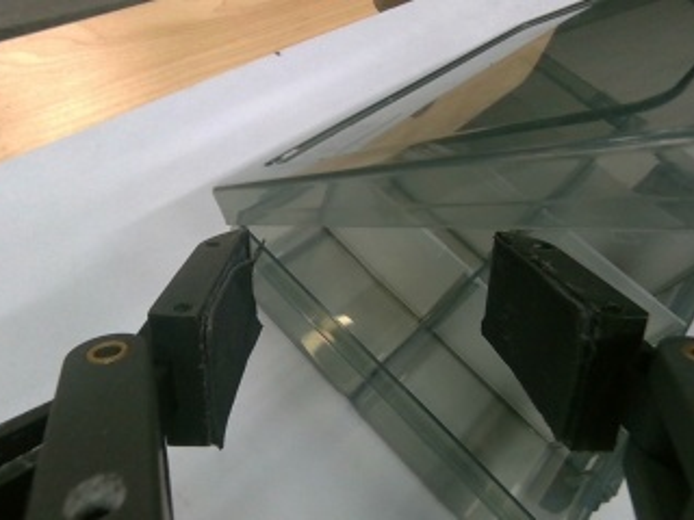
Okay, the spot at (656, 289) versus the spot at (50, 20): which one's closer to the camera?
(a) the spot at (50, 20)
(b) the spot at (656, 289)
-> (b) the spot at (656, 289)
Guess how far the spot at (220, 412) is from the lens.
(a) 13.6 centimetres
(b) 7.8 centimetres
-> (b) 7.8 centimetres
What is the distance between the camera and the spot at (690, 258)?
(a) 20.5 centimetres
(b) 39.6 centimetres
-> (a) 20.5 centimetres
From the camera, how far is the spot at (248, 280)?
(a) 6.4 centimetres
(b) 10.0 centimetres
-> (b) 10.0 centimetres
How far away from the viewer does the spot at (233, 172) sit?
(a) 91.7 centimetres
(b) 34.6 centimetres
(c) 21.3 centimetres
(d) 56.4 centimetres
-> (c) 21.3 centimetres
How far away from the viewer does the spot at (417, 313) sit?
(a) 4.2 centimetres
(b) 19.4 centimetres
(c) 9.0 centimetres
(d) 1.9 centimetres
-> (b) 19.4 centimetres
